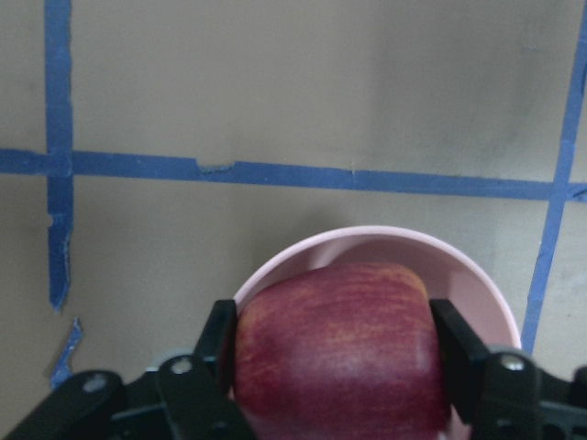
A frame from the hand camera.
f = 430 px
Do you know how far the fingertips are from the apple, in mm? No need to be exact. 38
